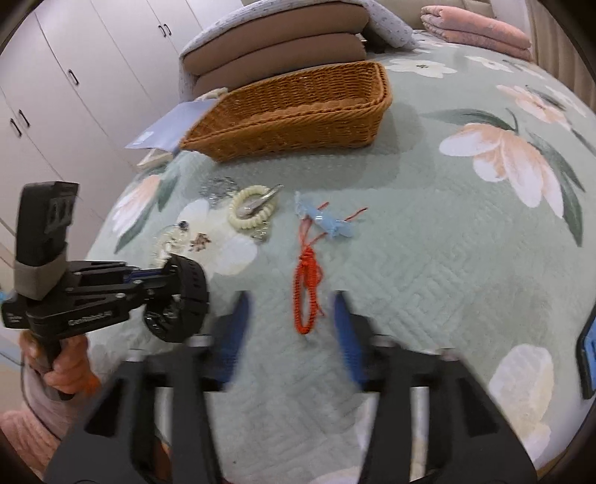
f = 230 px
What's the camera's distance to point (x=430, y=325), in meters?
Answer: The estimated depth of point (x=430, y=325) from the camera is 0.121 meters.
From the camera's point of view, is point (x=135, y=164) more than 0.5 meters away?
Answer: Yes.
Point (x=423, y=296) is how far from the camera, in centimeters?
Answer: Point (x=423, y=296) is at a depth of 13.4 centimeters.
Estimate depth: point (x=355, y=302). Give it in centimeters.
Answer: In this image, the depth of point (x=355, y=302) is roughly 15.0 centimeters.
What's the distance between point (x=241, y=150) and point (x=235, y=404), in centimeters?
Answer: Measured in 3D, the distance from point (x=241, y=150) to point (x=235, y=404) is 28.6 centimeters.
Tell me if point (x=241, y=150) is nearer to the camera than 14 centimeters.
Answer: No.
